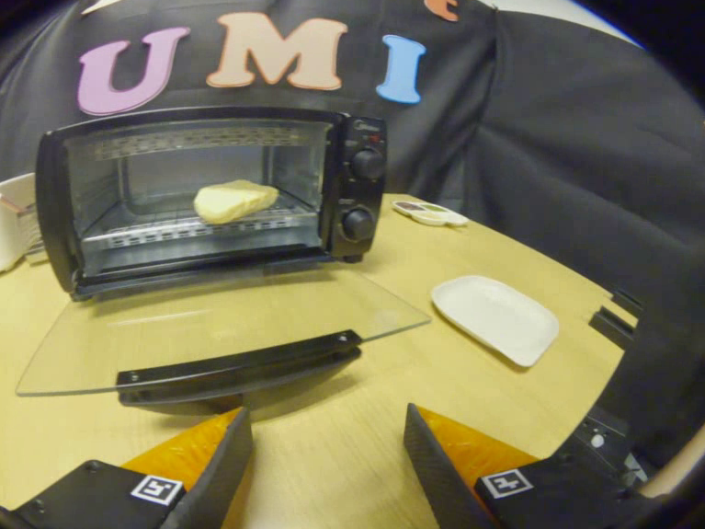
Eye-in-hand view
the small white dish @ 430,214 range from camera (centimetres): 64.4
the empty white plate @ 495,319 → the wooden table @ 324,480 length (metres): 0.246
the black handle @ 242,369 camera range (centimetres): 13.3
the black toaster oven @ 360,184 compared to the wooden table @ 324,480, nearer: wooden table
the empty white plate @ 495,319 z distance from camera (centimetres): 28.8
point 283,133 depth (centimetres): 28.5
